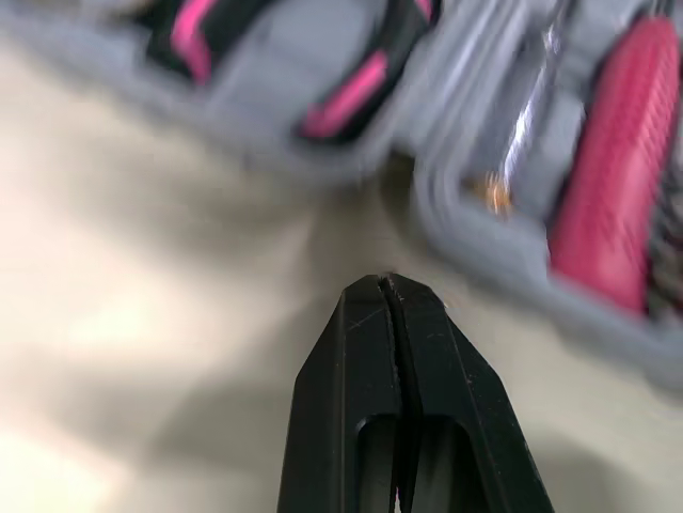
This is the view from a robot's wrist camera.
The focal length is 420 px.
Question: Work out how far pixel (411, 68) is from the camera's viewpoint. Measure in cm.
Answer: ~10.8 cm

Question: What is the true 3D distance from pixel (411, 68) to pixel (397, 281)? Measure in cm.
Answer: ~5.7 cm

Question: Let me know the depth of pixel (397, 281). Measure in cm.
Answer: ~9.1 cm

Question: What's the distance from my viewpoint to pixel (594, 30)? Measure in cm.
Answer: ~12.9 cm

